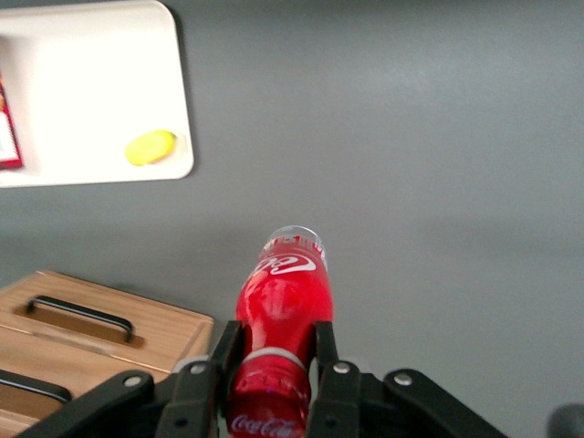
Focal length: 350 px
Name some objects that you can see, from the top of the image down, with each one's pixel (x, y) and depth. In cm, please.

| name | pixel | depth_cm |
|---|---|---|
| white tray | [81, 82] | 54.9 |
| yellow lemon | [150, 147] | 54.8 |
| red snack package | [10, 156] | 55.7 |
| wooden drawer box | [75, 335] | 54.2 |

